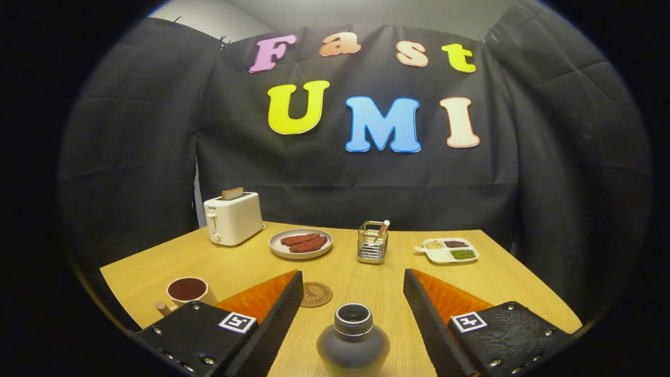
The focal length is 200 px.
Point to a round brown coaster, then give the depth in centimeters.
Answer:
(316,293), 37.9 centimeters

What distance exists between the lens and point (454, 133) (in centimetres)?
75.0

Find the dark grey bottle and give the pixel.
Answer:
(353,346)

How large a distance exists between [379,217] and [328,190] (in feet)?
0.88

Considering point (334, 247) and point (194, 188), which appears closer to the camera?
point (334, 247)

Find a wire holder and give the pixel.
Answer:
[372, 242]

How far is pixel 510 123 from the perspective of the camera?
2.071ft

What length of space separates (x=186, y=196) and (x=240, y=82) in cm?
84.2

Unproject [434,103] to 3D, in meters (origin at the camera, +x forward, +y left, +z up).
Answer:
(0.773, -0.440, 0.448)

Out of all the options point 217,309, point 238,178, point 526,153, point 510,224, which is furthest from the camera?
point 238,178

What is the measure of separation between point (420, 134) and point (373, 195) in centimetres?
37.0

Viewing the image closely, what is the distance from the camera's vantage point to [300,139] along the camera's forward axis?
929 millimetres

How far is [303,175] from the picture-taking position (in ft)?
3.10

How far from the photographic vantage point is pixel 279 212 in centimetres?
98.4

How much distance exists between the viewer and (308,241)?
0.62m

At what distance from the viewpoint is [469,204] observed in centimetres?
72.9

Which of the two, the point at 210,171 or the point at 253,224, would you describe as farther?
the point at 210,171

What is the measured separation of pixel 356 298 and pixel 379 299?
0.05 metres

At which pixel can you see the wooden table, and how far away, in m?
(514, 278), 0.289 m

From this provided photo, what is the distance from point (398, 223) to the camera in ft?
2.76

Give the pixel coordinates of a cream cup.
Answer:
(187, 291)

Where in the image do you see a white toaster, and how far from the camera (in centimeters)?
(233, 217), 59.8 centimeters

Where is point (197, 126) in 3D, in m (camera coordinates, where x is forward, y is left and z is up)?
(1.060, 0.921, 0.466)
